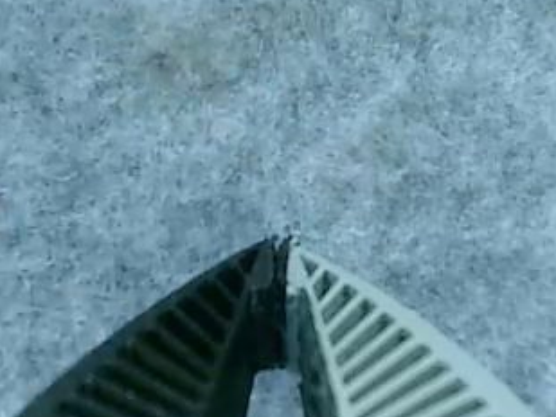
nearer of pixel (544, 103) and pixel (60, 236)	pixel (544, 103)
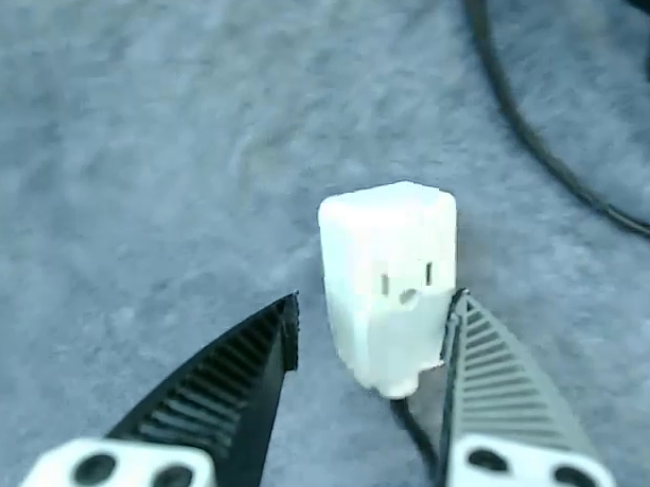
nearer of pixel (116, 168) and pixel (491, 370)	pixel (491, 370)
